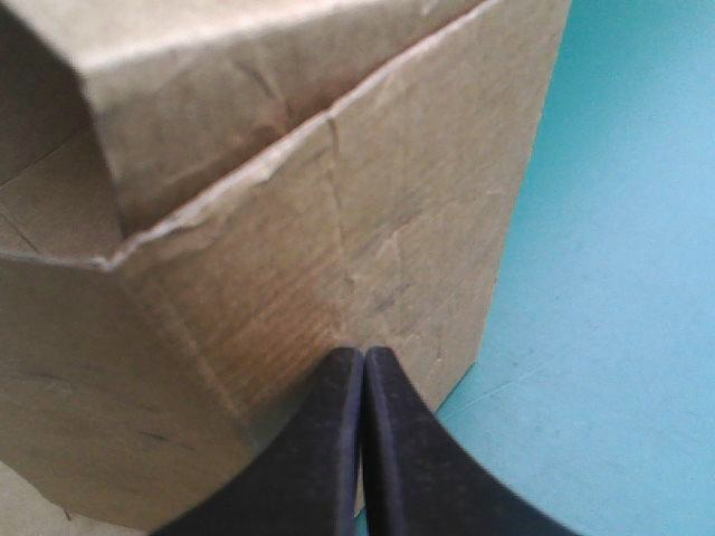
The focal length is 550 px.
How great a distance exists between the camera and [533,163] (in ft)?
1.010

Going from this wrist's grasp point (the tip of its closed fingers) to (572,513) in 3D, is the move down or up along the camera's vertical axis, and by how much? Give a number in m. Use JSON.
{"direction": "down", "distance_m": 0.072}

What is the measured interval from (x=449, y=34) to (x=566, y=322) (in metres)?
0.194

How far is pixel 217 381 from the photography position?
0.296 feet

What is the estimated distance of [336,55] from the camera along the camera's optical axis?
8.1 centimetres

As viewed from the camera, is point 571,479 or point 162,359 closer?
point 162,359

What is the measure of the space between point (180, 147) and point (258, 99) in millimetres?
13

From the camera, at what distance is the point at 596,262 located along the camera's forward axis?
0.271 metres

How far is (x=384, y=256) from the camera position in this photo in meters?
0.119

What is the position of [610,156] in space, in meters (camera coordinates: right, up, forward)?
(0.139, 0.047, 0.305)

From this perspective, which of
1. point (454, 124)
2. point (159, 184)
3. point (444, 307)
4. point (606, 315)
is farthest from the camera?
point (606, 315)

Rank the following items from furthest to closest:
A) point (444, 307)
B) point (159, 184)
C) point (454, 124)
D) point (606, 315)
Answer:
point (606, 315) > point (444, 307) > point (454, 124) > point (159, 184)

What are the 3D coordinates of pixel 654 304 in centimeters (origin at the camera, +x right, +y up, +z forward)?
(13.7, -2.9, 25.7)

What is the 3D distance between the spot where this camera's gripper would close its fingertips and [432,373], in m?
0.086

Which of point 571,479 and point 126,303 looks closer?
point 126,303

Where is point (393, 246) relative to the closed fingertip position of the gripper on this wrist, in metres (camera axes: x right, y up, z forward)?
(0.007, 0.031, -0.002)

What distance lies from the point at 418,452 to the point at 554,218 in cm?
23.2

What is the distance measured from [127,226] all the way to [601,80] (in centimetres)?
33.5

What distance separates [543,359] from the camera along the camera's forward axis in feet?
0.814

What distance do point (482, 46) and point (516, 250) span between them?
18.6 centimetres

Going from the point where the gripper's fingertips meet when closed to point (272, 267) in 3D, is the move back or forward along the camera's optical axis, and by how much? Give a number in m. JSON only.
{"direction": "back", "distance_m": 0.034}

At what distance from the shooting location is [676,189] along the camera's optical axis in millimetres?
289

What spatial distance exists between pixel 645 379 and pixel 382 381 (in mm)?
185

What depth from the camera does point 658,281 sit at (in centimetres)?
26.2

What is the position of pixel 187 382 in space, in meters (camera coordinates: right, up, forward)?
(-0.027, -0.023, 0.090)

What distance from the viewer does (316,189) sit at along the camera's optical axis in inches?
3.45

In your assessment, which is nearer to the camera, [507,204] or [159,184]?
[159,184]
